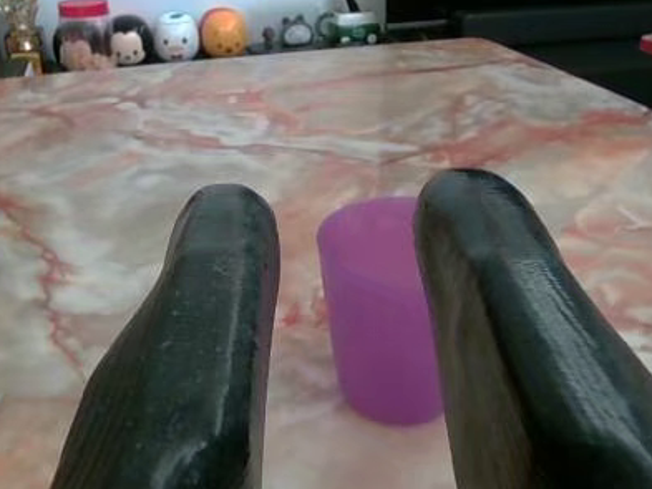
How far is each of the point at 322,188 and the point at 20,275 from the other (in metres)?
0.226

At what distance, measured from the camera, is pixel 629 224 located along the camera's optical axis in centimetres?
46.7

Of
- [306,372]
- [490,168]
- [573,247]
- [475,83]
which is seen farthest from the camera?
[475,83]

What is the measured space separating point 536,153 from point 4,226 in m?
0.430

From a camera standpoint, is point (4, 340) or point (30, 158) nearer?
point (4, 340)

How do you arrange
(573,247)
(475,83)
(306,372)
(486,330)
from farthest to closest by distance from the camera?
(475,83) > (573,247) > (306,372) > (486,330)

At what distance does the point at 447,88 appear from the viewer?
744 mm

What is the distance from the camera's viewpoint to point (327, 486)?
282mm

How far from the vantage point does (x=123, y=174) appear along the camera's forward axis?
550mm

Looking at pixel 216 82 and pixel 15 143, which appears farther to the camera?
pixel 216 82

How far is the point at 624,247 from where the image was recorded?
438 mm

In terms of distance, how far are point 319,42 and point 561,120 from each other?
0.979 meters

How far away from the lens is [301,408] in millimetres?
320

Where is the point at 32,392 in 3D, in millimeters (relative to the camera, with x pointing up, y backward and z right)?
(-72, -327, -143)

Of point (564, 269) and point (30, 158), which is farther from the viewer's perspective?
point (30, 158)

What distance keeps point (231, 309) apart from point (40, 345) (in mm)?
325

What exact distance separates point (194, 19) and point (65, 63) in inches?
12.33

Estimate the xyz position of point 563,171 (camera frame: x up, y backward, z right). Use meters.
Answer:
(0.060, -0.545, 0.191)

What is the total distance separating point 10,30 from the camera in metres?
1.306

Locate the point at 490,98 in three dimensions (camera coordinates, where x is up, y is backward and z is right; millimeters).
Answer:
(157, -711, 175)

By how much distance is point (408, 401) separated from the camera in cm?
30.0

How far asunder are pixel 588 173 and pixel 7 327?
0.436 m

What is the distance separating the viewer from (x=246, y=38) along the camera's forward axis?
145.4 centimetres
